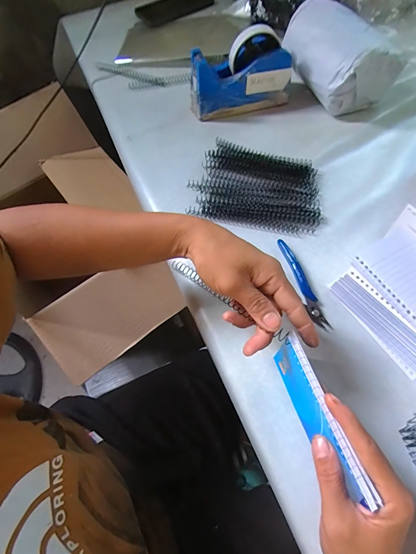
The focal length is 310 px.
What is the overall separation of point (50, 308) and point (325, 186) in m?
0.473

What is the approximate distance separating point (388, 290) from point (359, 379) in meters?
0.098

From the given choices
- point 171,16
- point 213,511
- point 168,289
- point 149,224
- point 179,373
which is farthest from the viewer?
point 171,16

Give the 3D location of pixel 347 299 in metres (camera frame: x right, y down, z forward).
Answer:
(0.158, 0.025, 0.349)

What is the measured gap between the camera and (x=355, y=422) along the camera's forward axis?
22.3cm

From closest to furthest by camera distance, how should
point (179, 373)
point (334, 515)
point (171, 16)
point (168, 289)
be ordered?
point (334, 515)
point (179, 373)
point (168, 289)
point (171, 16)

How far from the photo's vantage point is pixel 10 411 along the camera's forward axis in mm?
249

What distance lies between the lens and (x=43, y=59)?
2.766 ft

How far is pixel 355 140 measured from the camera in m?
0.506

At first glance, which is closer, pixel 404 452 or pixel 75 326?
pixel 404 452

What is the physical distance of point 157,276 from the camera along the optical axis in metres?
0.555

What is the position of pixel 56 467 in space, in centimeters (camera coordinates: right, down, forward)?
(-11.5, 14.5, 23.4)

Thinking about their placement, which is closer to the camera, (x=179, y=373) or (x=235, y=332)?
(x=235, y=332)

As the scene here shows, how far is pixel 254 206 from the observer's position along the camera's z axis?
0.431 m

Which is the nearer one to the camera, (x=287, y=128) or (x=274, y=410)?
(x=274, y=410)

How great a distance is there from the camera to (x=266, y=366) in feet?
1.095

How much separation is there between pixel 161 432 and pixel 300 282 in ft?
0.898

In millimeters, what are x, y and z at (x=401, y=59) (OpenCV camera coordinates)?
(283, -317, 450)

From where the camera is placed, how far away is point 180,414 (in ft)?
1.455

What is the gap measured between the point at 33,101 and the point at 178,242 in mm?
554

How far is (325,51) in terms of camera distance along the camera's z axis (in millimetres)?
469

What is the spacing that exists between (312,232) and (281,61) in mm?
283

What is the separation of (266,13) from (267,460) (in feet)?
2.500
